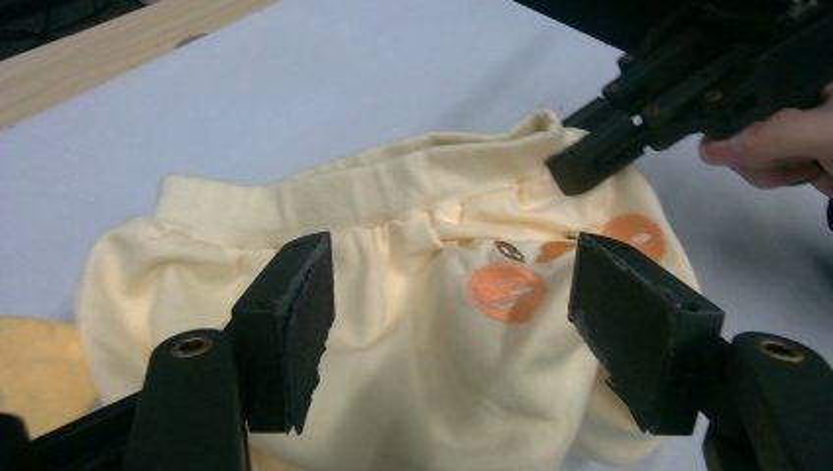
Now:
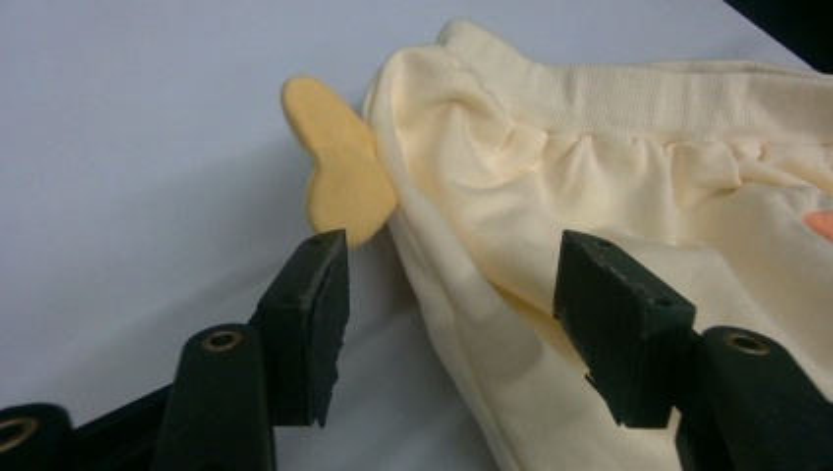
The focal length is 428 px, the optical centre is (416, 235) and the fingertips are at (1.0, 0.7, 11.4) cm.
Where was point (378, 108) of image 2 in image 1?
[82, 304]
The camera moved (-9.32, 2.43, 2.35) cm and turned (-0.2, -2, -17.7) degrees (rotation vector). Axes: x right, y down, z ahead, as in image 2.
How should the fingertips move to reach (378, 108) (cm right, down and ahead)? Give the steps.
In image 1: (82, 304)
Lens distortion: small
With the camera's turn undone = (82, 304) rotated by (0.2, 2, 17.7) degrees = (101, 201)
Disparity in x = 101 − 378 = -277 px
Pixels from centre = 101 − 416 = -315 px
Depth = (focal length × move right − pixels from centre × move ahead) ÷ disparity = (428 × (-9.32) − (-315) × 2.35) ÷ (-277) = (-3988.96 − (-740.25)) ÷ (-277) = -3248.71 ÷ (-277) = 11.7 cm
Right of the camera = (x − centre x) × depth ÷ focal length = (378 − 416) × 11.7 ÷ 428 = -1.0 cm
Down from the camera = (y − centre y) × depth ÷ focal length = (108 − 235) × 11.7 ÷ 428 = -3.5 cm
Offset = (right, down, depth) − fingertips = (-1.0, -3.5, 11.7) − (1.0, 0.7, 11.4) = (-2.0, -4.2, 0.3) cm
Would the fingertips close on that exact spot? no
